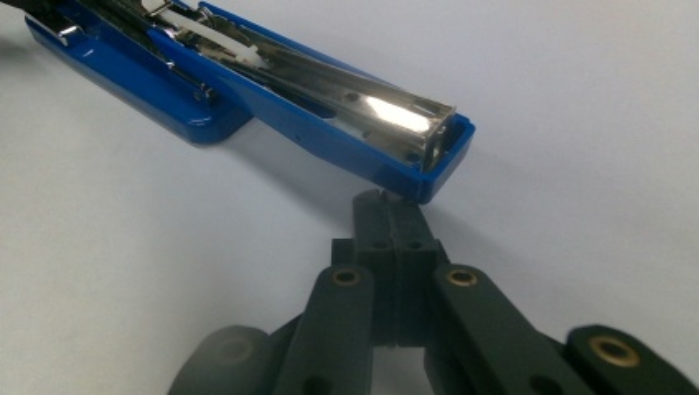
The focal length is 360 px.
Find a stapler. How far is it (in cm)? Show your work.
Location: (200, 68)
Opposite edges: (207, 144), (257, 26)
Span in pixels = √((257 - 207)² + (144 - 26)²) = 128 px
Real span ≈ 4.6 cm
Depth = focal length × real span / span in pixels = 360 × 4.6 / 128 = 12.9 cm
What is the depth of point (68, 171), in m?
0.131
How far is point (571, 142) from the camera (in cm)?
13.7
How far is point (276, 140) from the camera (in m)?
0.138
